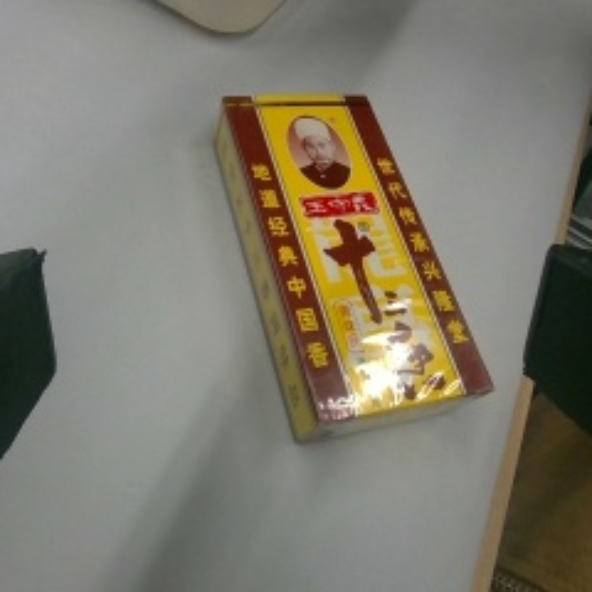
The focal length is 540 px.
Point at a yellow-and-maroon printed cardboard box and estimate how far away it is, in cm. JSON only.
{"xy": [376, 351], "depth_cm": 16.0}
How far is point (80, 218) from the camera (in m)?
0.18
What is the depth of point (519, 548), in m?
0.19
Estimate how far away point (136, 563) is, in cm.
13.8
